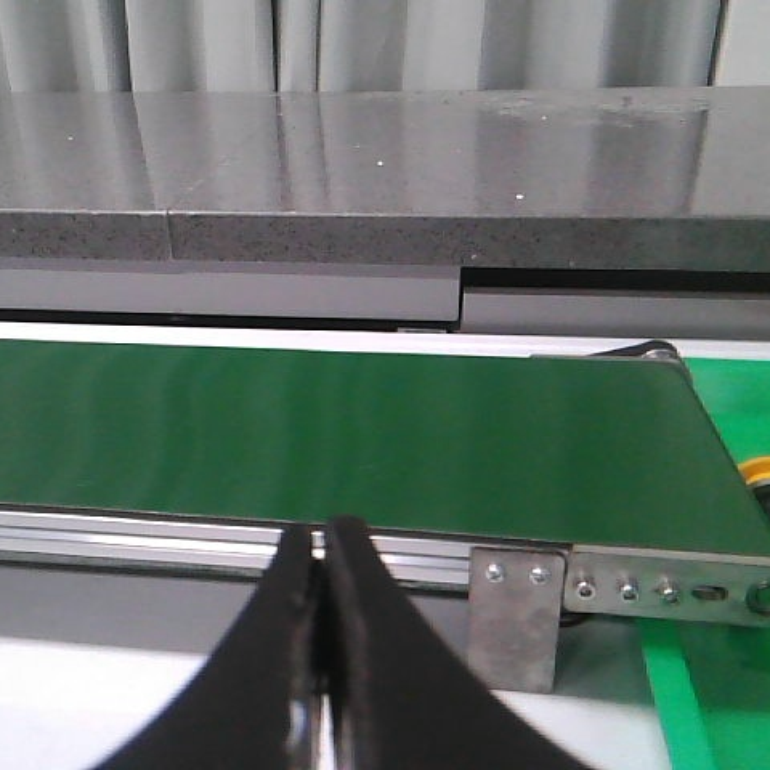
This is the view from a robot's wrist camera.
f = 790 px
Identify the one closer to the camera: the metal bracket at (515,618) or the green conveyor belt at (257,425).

metal bracket

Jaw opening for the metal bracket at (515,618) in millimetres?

33

